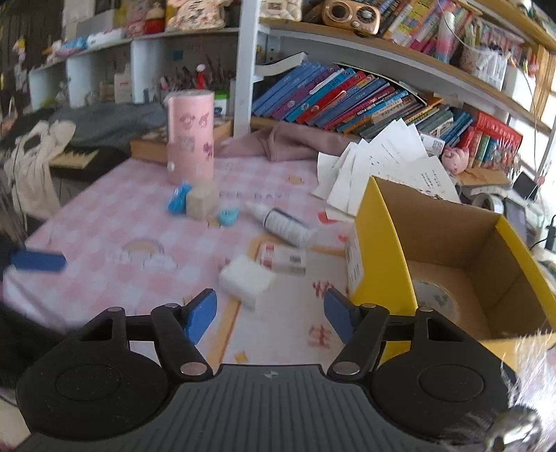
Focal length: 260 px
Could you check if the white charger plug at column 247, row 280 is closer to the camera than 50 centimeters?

yes

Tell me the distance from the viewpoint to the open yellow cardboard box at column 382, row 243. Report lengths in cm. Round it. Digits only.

22

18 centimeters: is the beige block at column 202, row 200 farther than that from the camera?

yes

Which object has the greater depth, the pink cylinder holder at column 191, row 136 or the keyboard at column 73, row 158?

keyboard

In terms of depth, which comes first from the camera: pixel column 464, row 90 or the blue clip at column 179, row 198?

blue clip at column 179, row 198

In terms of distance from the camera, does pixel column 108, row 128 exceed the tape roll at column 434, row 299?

yes

